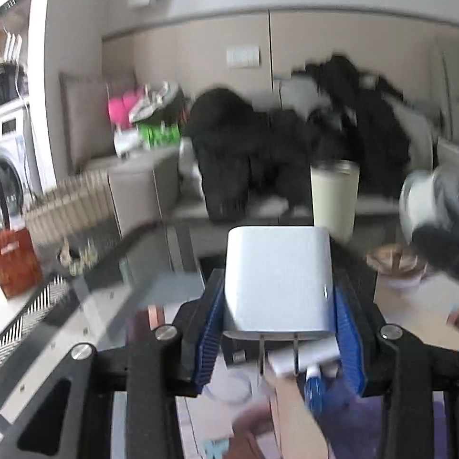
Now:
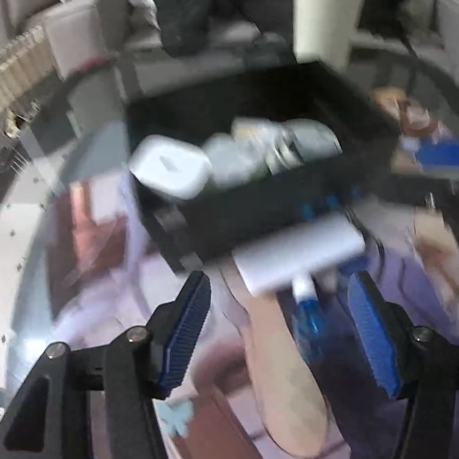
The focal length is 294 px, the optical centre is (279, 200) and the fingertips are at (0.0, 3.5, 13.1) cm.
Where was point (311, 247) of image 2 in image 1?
[320, 349]
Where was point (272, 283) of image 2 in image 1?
[292, 368]
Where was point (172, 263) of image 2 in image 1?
[226, 356]
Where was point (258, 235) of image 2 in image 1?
[284, 342]
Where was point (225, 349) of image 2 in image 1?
[257, 408]
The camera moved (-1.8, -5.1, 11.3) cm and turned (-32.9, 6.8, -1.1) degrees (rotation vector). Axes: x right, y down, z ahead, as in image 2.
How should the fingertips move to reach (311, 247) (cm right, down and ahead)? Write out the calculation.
Match in image 1: (320, 349)
Lens distortion: too large to triangulate
Estimated depth: about 19.5 cm
Right of the camera = (x - centre x) * depth / focal length = (311 - 279) * 19.5 / 294 = 2.1 cm
Down from the camera = (y - centre y) * depth / focal length = (247 - 200) * 19.5 / 294 = 3.1 cm
Offset = (right, down, depth) - fingertips = (2.1, 3.1, 19.5) - (0.0, 3.5, 13.1) = (2.1, -0.4, 6.4) cm
If I closed now, would that point be between the fingertips? no
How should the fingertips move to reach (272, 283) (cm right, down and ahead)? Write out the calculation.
Match in image 1: (292, 368)
Lens distortion: too large to triangulate
Estimated depth: about 17.6 cm
Right of the camera: about -0.5 cm
Down from the camera: about 5.1 cm
Offset = (right, down, depth) - fingertips = (-0.5, 5.1, 17.6) - (0.0, 3.5, 13.1) = (-0.5, 1.6, 4.5) cm
If I closed now, would that point be between the fingertips? no
